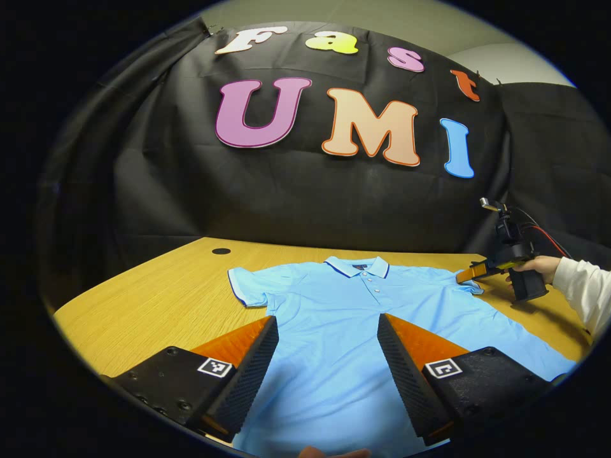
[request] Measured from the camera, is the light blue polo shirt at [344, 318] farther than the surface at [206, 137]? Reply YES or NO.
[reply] NO
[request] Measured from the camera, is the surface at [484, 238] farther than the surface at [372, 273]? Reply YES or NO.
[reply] YES
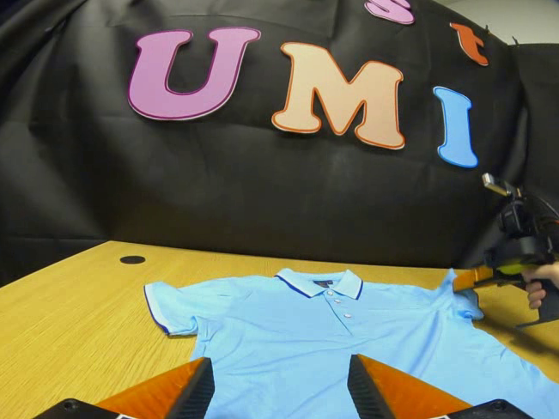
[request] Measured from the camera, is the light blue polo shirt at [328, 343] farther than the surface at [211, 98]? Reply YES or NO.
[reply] NO
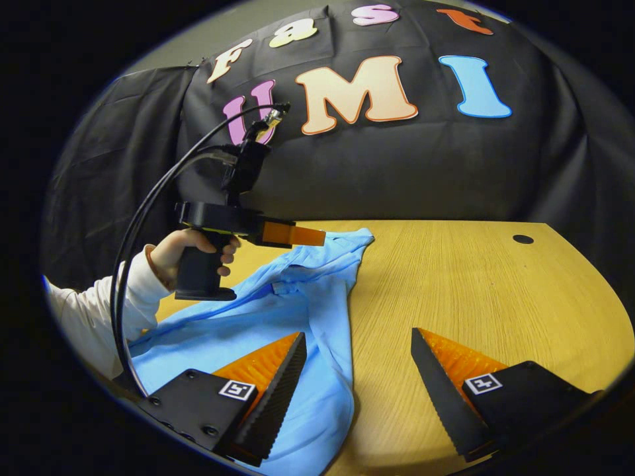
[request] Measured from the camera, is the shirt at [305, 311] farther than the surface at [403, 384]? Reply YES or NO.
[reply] YES
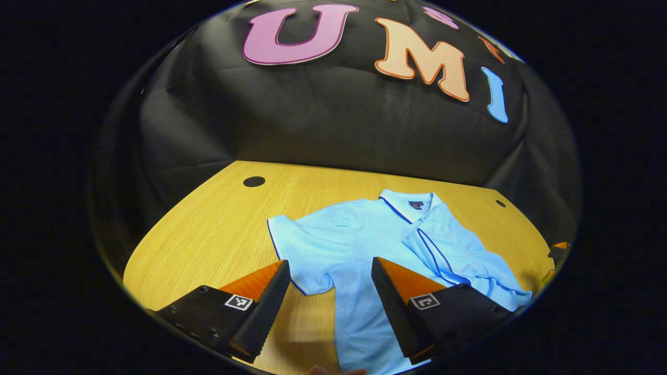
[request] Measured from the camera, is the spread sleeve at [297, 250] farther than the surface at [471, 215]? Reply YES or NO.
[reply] NO
